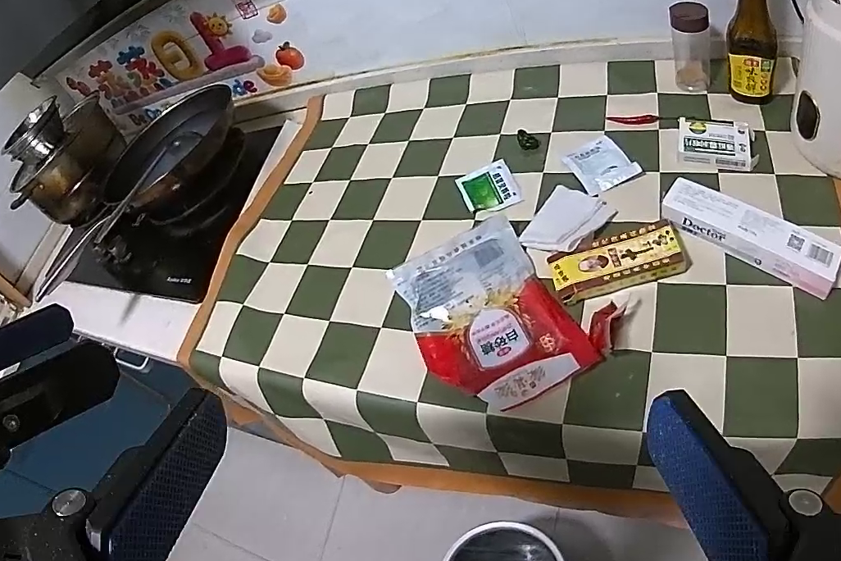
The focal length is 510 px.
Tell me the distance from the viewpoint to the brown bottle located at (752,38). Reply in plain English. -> The camera is separated from the brown bottle located at (752,38) by 50.3 cm.
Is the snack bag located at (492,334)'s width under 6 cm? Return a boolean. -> False
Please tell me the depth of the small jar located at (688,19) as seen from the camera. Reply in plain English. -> The range from the camera to the small jar located at (688,19) is 54.4 cm.
